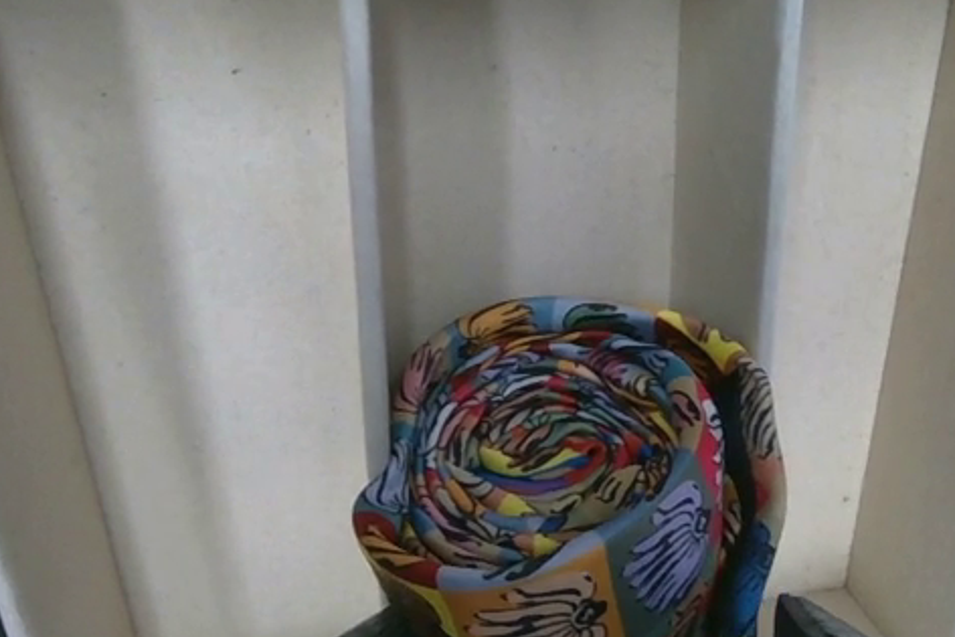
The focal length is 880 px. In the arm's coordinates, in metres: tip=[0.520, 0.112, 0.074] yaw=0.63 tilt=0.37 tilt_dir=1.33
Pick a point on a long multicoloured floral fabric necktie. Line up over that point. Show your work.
Long multicoloured floral fabric necktie: at (571, 506)
Going straight down, the gripper lands at: (594, 588)
Gap right in the image ≈ -0.007 m
Gap up in the image ≈ 0.030 m
Image right, in the arm's axes = (cos(yaw), sin(yaw)) = (cos(0.63), sin(0.63)) = (0.808, 0.589)
Image up, in the arm's axes = (-sin(yaw), cos(yaw)) = (-0.589, 0.808)
Move = gap right × image right + gap up × image up = -0.007 × (0.808, 0.589) + 0.030 × (-0.589, 0.808) = (-0.023, 0.020) m
Target = tip + move = (0.520, 0.112) + (-0.023, 0.020) = (0.497, 0.132) m
Length of the move = √((-0.023)² + 0.020²) = 0.030 m
Lined up to begin with (within 0.02 m)? 0.030 ≥ 0.02, so no
